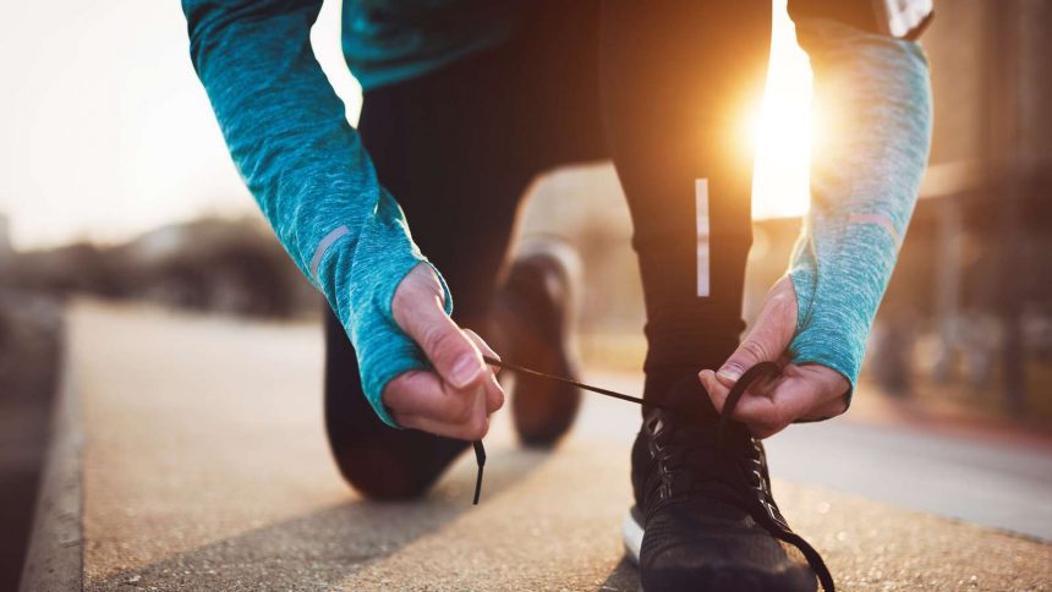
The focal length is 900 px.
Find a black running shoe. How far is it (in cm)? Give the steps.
Location: (541, 338)
Edge pixels: (538, 240), (541, 445)
Apparent span = √((541 - 538)² + (445 - 240)²) = 205 px
Actual span ≈ 24.0 cm
Distance = focal length · actual span / apparent span = 900 · 24.0 / 205 = 105.4 cm
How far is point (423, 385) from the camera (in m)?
0.418
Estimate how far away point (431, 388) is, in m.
0.417
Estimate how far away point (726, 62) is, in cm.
56.5
